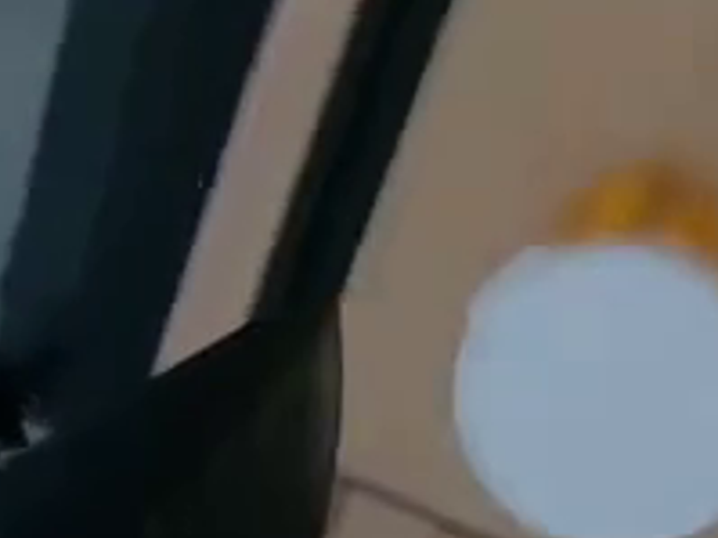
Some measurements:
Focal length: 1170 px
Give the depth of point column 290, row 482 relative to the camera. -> 3.6 inches
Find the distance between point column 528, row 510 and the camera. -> 6.6 inches
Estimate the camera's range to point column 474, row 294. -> 9.1 inches
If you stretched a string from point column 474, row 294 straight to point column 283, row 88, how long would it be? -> 2.4 inches
